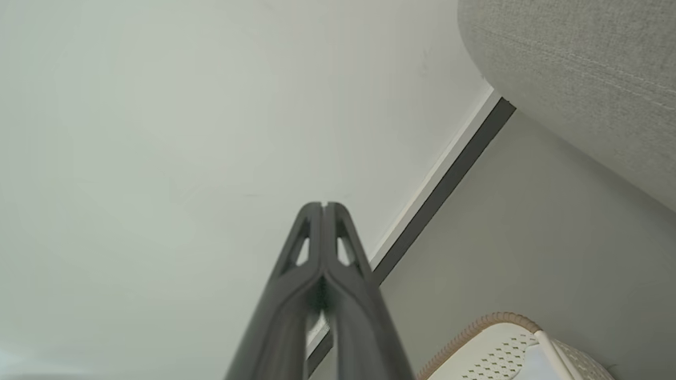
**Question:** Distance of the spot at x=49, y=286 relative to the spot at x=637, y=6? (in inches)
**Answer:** 39.9

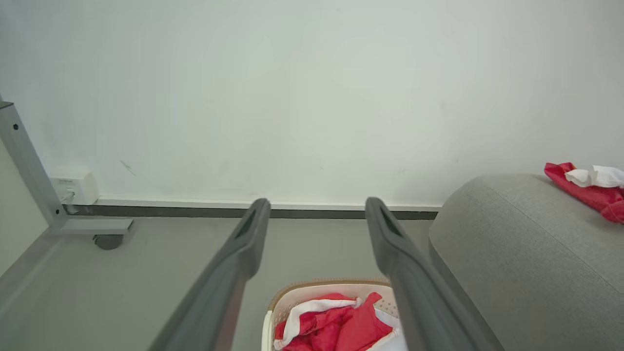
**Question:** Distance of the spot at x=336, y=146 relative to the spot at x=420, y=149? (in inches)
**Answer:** 11.2

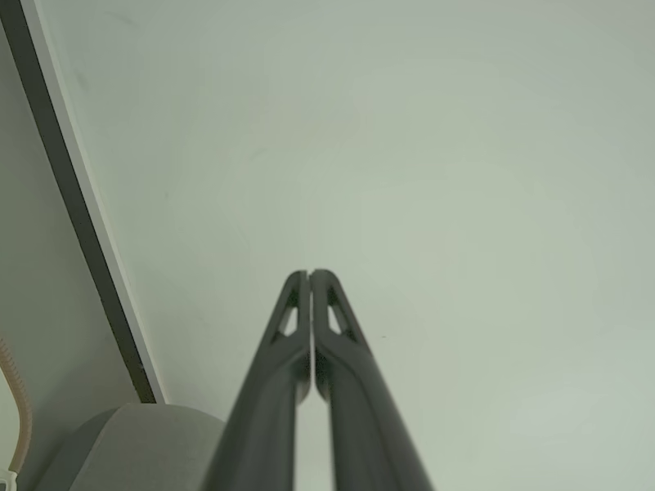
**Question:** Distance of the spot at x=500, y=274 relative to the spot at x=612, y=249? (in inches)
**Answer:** 8.0

